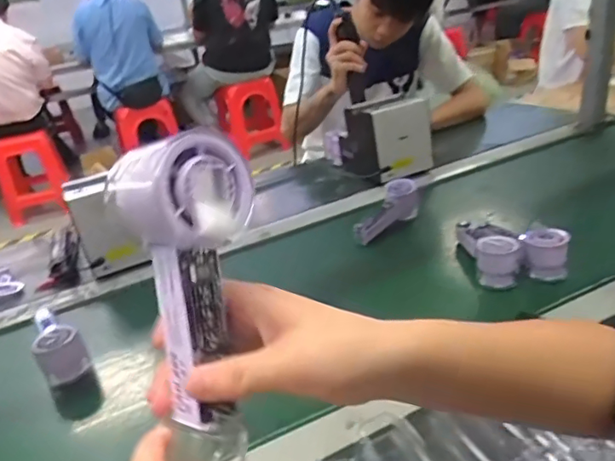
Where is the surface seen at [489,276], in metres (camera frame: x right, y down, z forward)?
(0.254, 0.065, 0.755)

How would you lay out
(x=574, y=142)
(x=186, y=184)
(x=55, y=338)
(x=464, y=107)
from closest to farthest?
1. (x=186, y=184)
2. (x=55, y=338)
3. (x=574, y=142)
4. (x=464, y=107)

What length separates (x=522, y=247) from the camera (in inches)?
29.46

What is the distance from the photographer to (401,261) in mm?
892

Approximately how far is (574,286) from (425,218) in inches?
11.62

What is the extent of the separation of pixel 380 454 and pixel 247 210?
1.008ft

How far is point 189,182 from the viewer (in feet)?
0.84

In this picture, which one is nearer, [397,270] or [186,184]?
[186,184]

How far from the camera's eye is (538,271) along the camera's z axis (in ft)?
2.49

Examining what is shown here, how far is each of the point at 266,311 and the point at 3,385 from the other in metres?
0.66

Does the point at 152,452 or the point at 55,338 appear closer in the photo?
the point at 152,452

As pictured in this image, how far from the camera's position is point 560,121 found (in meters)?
1.29

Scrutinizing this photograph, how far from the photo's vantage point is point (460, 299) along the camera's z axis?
867 mm

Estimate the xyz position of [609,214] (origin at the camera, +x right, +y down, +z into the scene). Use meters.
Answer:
(0.546, -0.029, 0.979)

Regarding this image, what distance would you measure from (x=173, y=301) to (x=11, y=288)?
771mm

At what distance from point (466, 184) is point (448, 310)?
33.7 centimetres

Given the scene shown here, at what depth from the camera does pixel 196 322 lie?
276 millimetres

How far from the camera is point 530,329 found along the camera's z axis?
1.177 feet

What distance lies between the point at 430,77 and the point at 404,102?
0.45 meters

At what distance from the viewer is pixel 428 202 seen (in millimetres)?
1000

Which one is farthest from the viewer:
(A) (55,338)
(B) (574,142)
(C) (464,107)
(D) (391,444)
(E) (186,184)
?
(C) (464,107)

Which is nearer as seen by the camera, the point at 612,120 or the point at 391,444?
the point at 391,444

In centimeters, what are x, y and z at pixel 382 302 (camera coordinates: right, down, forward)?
(11.9, 11.5, 86.3)
